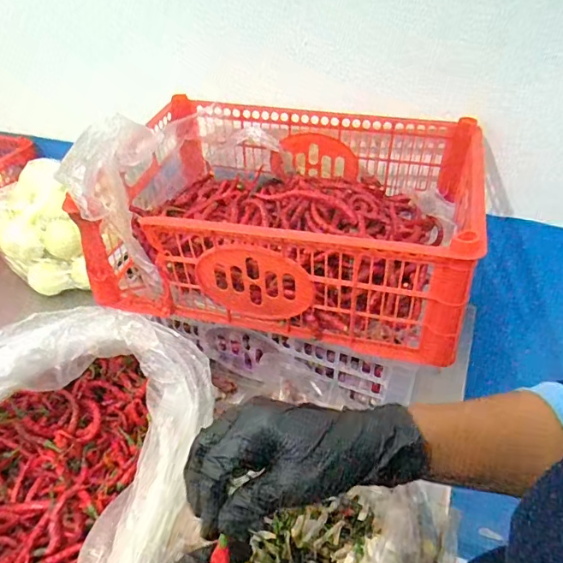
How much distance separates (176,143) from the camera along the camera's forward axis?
24.91 inches

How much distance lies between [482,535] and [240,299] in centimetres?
34.6

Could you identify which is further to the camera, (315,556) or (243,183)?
(243,183)

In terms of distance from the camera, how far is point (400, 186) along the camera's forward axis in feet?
2.224

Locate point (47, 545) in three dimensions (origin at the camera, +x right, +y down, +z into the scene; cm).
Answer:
(-20.7, 23.3, 42.6)

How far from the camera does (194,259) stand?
0.471m

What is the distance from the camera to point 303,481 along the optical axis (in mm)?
282

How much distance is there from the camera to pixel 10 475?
18.86 inches

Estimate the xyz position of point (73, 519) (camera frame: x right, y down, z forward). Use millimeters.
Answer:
(-188, 215, 436)

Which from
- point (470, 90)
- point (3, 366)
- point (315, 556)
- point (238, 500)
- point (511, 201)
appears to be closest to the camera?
point (238, 500)

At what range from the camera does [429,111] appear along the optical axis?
593mm

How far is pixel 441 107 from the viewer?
579 mm

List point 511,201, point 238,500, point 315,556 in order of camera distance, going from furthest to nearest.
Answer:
point 511,201 > point 315,556 > point 238,500

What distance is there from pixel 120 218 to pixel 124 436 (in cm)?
23.1

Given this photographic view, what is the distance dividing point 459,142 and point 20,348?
1.791 feet

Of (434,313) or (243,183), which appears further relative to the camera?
(243,183)

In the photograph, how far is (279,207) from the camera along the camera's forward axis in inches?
21.71

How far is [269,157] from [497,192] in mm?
305

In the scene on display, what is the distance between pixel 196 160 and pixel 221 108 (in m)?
0.078

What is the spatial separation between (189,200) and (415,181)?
0.311 m

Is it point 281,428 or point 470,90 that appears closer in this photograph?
point 281,428

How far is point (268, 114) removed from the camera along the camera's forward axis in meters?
0.618

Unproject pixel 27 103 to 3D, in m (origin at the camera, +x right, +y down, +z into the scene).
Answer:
(-0.456, -0.319, 0.856)
